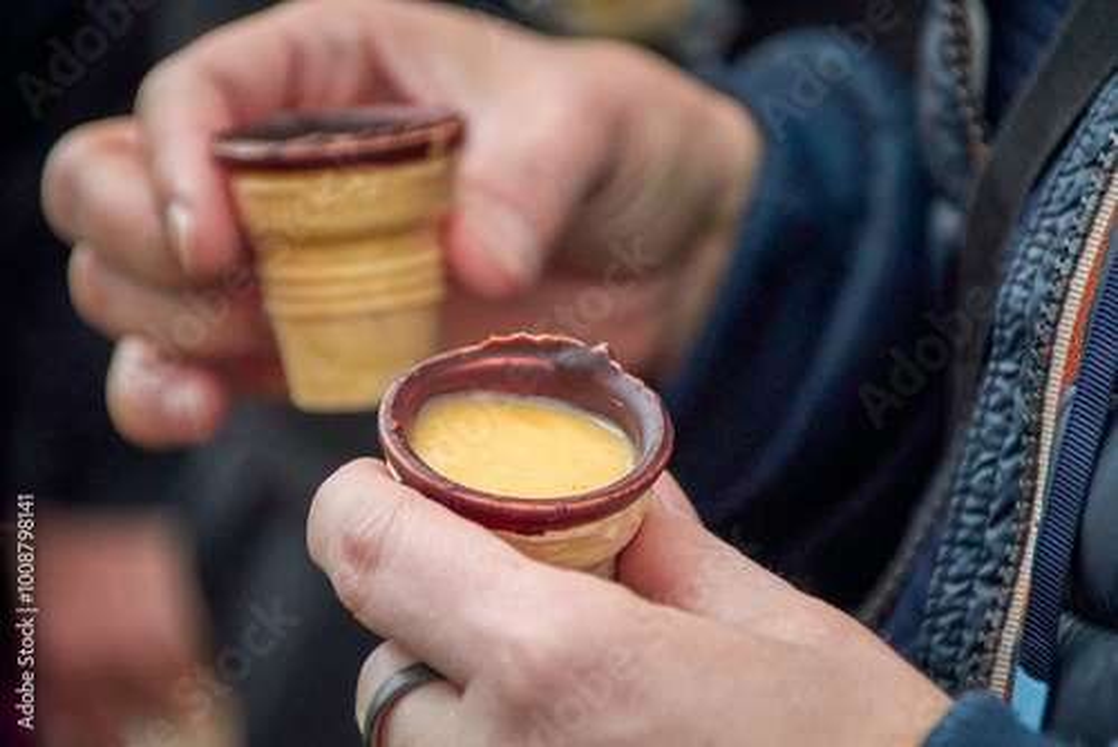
From the viewpoint of this photo, point (1056,517) is 25.8 cm away.
From the viewpoint of this photo, point (1110,475) is 25.4 cm away.
From the viewpoint of this photo, the chocolate-dipped rim seen at (531,379) is 26.4 cm away.
From the viewpoint of this photo, point (987,213) is 30.3 cm away.
